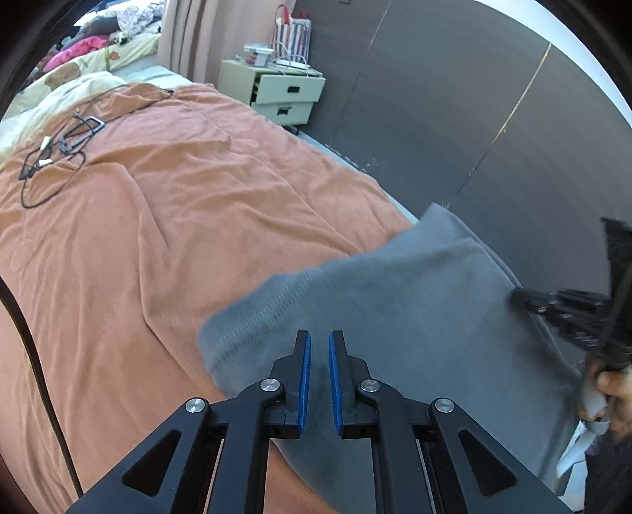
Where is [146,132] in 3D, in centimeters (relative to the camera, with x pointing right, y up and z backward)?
(-26.7, 22.2, -26.2)

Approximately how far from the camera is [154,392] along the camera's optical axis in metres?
0.120

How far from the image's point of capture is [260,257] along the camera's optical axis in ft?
0.659

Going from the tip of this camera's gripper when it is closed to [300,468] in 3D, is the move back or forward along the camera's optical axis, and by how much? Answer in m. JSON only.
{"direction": "back", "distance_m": 0.032}

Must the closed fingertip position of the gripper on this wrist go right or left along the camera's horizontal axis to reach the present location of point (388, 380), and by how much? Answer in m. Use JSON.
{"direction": "right", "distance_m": 0.043}

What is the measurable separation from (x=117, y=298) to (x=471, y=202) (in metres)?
1.149

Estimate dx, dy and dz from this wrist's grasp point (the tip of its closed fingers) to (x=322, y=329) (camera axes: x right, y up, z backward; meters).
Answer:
(0.003, 0.004, -0.004)

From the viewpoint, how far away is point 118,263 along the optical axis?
15.8 centimetres

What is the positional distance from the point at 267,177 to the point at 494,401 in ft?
1.060

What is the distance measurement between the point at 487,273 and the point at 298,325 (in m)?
0.192

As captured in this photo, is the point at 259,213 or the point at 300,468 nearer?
the point at 300,468

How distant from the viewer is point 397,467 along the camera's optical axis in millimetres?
42

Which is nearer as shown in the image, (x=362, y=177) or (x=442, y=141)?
(x=362, y=177)

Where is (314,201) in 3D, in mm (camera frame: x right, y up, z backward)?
(-3, 82, -266)

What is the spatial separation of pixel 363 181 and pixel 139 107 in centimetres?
48.0

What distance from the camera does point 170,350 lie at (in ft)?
0.457

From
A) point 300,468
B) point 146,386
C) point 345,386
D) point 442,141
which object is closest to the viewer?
point 345,386

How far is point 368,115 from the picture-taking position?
98.1 centimetres

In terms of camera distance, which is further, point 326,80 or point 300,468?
point 326,80

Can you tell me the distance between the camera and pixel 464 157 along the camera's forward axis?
794mm

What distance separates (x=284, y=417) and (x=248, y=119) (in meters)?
0.453

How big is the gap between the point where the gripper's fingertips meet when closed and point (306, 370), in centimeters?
4.3

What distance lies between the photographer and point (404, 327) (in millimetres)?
153

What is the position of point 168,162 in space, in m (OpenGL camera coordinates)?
(-0.182, 0.137, -0.235)

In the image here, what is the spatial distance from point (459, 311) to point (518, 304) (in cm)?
8.2

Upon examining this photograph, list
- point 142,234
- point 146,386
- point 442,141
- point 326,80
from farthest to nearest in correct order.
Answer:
1. point 326,80
2. point 442,141
3. point 142,234
4. point 146,386

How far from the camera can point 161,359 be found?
13.4 centimetres
